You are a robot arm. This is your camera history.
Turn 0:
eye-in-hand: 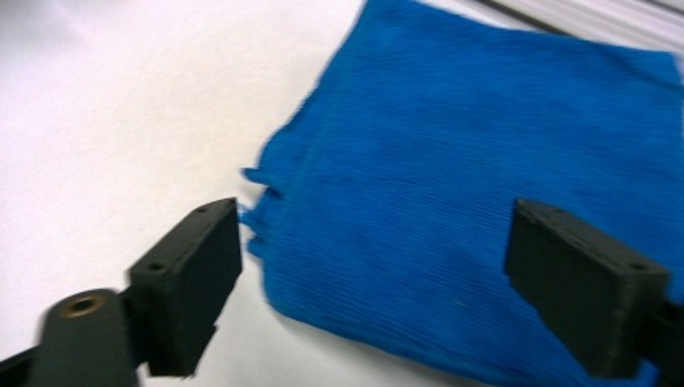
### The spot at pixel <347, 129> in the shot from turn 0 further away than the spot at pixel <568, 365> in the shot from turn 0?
yes

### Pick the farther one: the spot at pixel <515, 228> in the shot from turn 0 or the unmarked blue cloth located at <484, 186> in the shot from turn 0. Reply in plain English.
Comparing how far the spot at pixel <515, 228> in the shot from turn 0 and the unmarked blue cloth located at <484, 186> in the shot from turn 0 are from the camera, the farther is the unmarked blue cloth located at <484, 186> in the shot from turn 0.

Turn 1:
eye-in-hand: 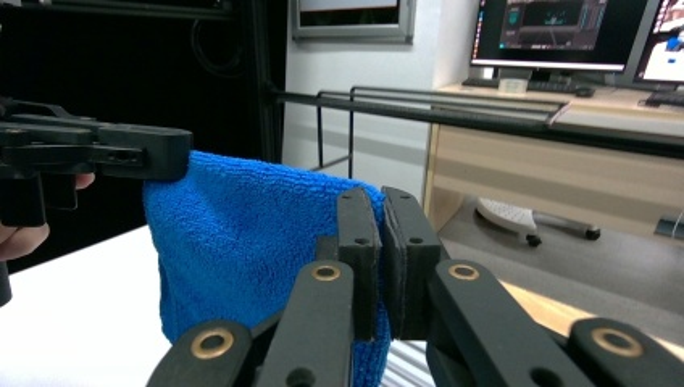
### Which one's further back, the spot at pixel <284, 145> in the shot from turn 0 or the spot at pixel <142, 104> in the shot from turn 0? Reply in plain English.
Ranking the spot at pixel <284, 145> in the shot from turn 0 and the spot at pixel <142, 104> in the shot from turn 0 by depth, the farther comes out as the spot at pixel <142, 104> in the shot from turn 0.

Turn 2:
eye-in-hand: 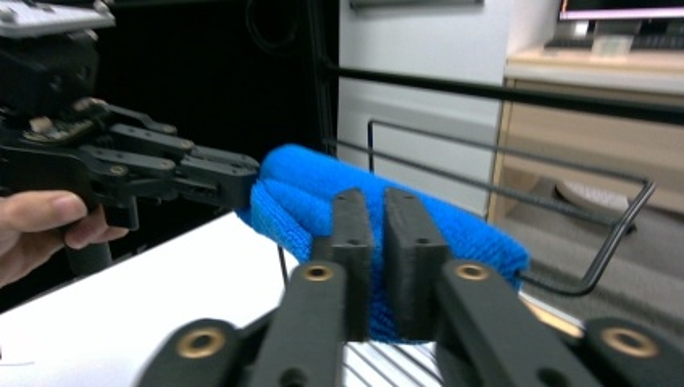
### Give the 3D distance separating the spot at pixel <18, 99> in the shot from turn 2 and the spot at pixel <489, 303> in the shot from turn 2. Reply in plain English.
From the spot at pixel <18, 99> in the shot from turn 2 to the spot at pixel <489, 303> in the shot from turn 2 it is 22.4 cm.

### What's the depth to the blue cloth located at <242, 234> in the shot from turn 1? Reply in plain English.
Seen from the camera, the blue cloth located at <242, 234> in the shot from turn 1 lies at a depth of 15.8 cm.

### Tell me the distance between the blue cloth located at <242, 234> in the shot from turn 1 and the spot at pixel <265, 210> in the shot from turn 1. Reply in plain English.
A string stretched from the blue cloth located at <242, 234> in the shot from turn 1 to the spot at pixel <265, 210> in the shot from turn 1 would measure 2.3 cm.

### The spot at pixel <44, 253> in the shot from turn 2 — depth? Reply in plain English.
Relative to the camera, the spot at pixel <44, 253> in the shot from turn 2 sits at a depth of 21.7 cm.

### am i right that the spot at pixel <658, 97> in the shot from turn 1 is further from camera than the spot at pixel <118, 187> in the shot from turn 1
no

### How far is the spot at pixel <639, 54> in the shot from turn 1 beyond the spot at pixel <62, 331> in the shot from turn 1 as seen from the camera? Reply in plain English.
The depth offset of the spot at pixel <639, 54> in the shot from turn 1 relative to the spot at pixel <62, 331> in the shot from turn 1 is 93.6 cm.

